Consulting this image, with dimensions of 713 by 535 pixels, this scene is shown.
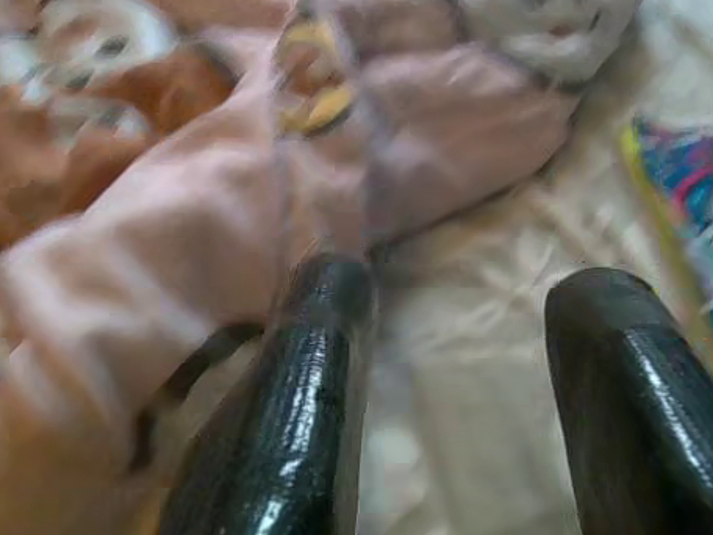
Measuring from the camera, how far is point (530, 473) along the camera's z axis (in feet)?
0.854

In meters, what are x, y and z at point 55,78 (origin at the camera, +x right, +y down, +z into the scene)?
(-0.194, -0.122, 0.425)

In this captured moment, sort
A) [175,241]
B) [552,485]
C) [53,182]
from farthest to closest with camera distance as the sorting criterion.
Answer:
1. [53,182]
2. [552,485]
3. [175,241]

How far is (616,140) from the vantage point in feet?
1.279

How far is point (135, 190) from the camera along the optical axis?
238 mm

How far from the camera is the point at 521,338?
0.299m

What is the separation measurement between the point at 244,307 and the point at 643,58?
1.215 ft

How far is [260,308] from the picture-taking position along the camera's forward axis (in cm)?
23.6

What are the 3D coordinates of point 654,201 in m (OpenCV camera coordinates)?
(0.167, -0.037, 0.341)

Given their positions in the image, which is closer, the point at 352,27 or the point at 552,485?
the point at 552,485

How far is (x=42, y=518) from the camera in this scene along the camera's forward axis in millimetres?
192

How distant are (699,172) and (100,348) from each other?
0.331 metres

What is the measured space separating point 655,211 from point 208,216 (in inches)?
9.80

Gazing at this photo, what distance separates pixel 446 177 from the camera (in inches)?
13.15

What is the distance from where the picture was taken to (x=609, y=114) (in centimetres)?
40.6

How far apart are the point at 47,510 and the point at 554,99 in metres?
0.322

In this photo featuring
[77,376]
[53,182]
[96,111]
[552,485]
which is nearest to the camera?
[77,376]

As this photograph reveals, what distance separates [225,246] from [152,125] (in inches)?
5.32

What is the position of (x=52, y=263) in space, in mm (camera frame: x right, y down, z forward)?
(-98, -1, 213)

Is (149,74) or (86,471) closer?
(86,471)

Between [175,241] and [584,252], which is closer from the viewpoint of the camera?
[175,241]

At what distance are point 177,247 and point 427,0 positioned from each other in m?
0.212

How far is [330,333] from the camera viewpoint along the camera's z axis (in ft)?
0.246
